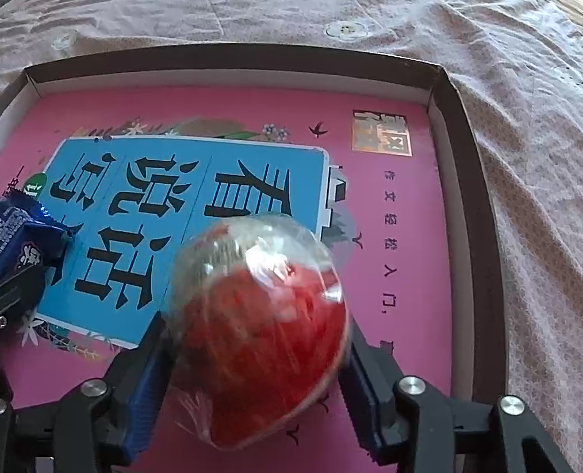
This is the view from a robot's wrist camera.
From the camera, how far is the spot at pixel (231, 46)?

18.9 centimeters

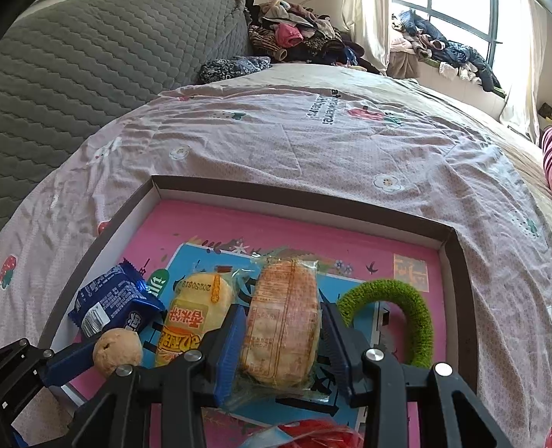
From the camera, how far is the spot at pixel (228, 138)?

32.6 centimeters

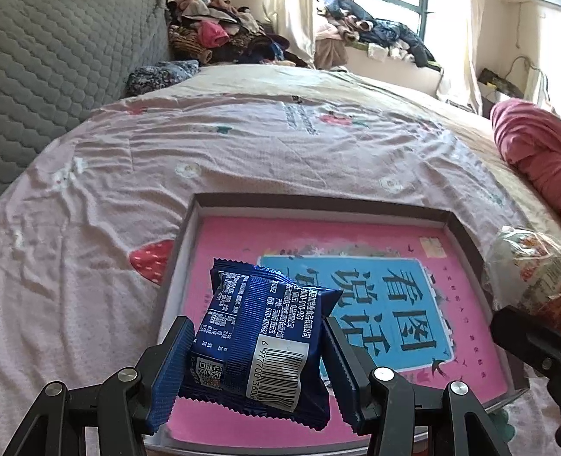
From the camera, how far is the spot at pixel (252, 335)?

10.3 centimeters

